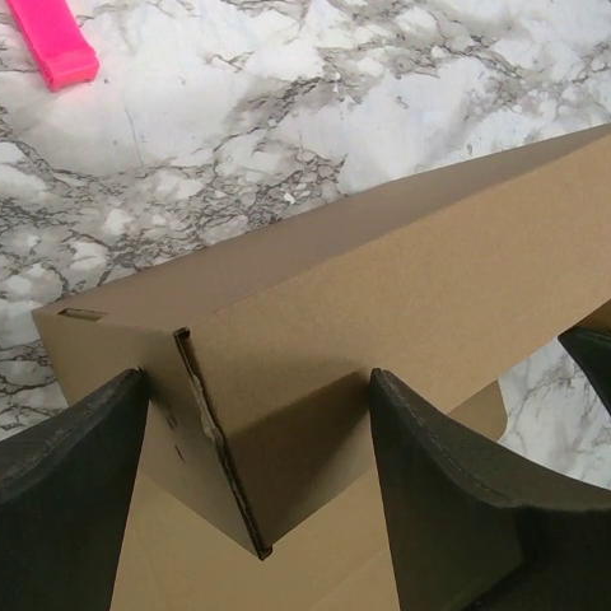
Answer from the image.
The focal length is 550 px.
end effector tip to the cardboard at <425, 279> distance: 2.2 inches
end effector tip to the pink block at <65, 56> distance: 8.1 inches
